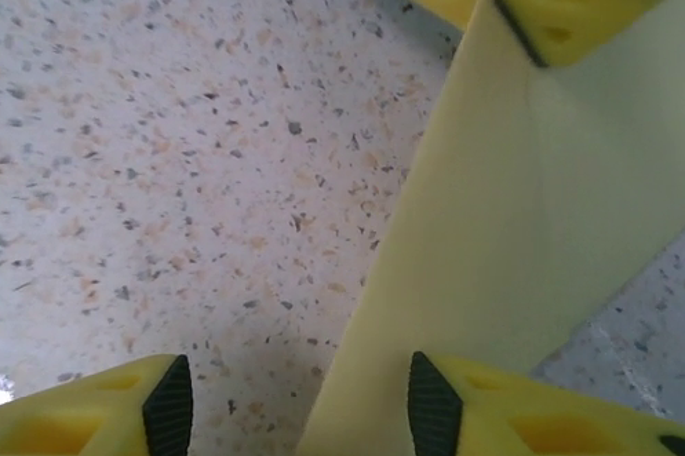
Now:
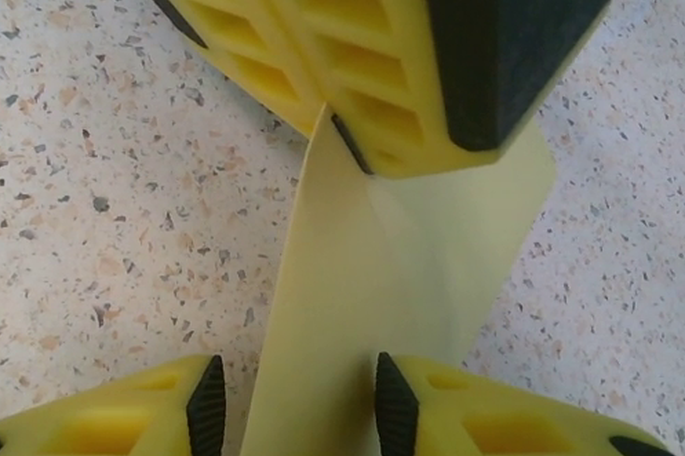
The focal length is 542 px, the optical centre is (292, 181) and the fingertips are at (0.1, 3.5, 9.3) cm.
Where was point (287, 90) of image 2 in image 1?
out of view
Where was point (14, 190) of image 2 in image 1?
[224, 117]
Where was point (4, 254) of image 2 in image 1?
[219, 169]
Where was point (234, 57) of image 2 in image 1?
out of view
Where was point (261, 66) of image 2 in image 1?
out of view
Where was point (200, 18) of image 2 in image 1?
out of view
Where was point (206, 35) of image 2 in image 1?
out of view
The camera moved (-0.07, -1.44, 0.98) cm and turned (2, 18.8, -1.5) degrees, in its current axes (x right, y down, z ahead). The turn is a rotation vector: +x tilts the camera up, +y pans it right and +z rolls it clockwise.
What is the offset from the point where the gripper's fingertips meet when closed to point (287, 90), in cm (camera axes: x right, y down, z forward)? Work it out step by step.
Match in image 1: out of view, so can't triangulate
Estimated depth ≈ 8.2 cm
Right of the camera = (x − centre x) × depth ÷ focal length = (287 − 292) × 8.2 ÷ 542 = -0.1 cm
Down from the camera = (y − centre y) × depth ÷ focal length = (90 − 181) × 8.2 ÷ 542 = -1.4 cm
From the fingertips = (right, down, depth) − fingertips = (-0.1, -1.4, 8.2) − (0.1, 3.5, 9.3) = (-0.2, -4.9, -1.1) cm
Between the fingers? no
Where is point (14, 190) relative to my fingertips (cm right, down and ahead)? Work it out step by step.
Match in image 1: (224, 117)
Lens distortion: small
Corrected for the turn = (224, 117) rotated by (-2, -18.8, 1.5) degrees = (31, 126)
Shift in y = 126 − 190 = -64 px
Pixels from centre = 126 − 181 = -55 px
Depth = (focal length × move down − pixels from centre × move ahead) ÷ shift = (542 × (-1.44) − (-55) × 0.98) ÷ (-64) = (-780.48 − (-53.9)) ÷ (-64) = -726.58 ÷ (-64) = 11.4 cm
Right of the camera = (x − centre x) × depth ÷ focal length = (14 − 292) × 11.4 ÷ 542 = -5.8 cm
Down from the camera = (y − centre y) × depth ÷ focal length = (190 − 181) × 11.4 ÷ 542 = 0.2 cm
From the fingertips = (right, down, depth) − fingertips = (-5.8, 0.2, 11.4) − (0.1, 3.5, 9.3) = (-5.9, -3.3, 2.1) cm
Between the fingers? no
